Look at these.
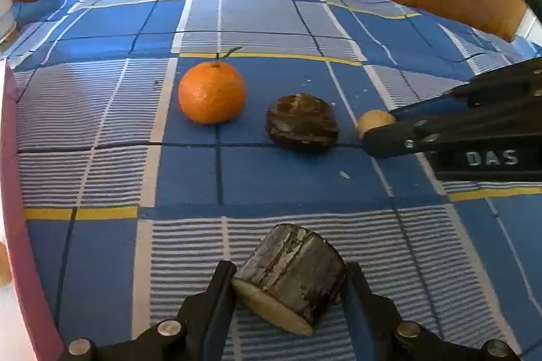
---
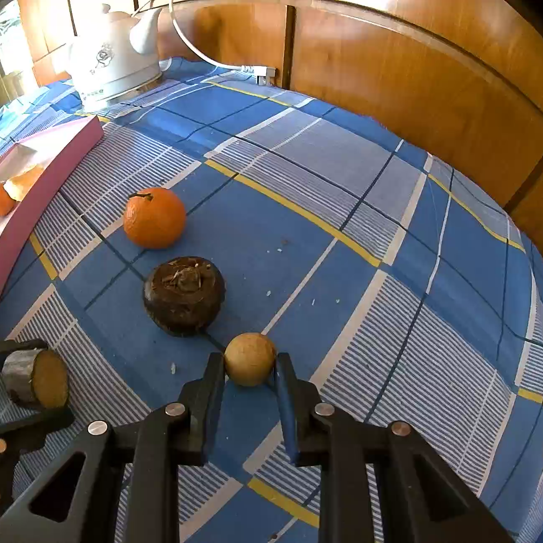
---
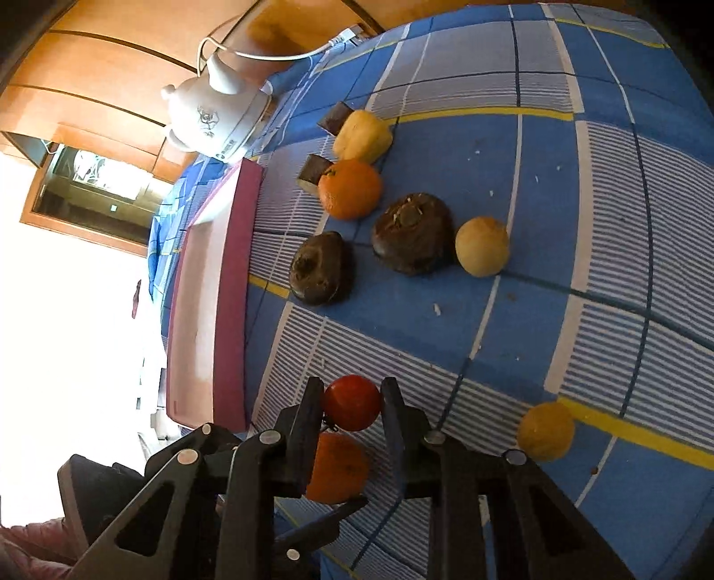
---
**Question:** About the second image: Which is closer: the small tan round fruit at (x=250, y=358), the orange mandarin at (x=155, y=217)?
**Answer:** The small tan round fruit.

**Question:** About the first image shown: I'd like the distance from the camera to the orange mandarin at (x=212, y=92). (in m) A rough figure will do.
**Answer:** 0.17 metres.

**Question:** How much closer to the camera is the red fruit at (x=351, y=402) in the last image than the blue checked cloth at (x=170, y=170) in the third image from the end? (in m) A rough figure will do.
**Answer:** 0.06 metres.

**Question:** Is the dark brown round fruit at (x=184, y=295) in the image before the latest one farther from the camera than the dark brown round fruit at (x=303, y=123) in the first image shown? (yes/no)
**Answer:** No.

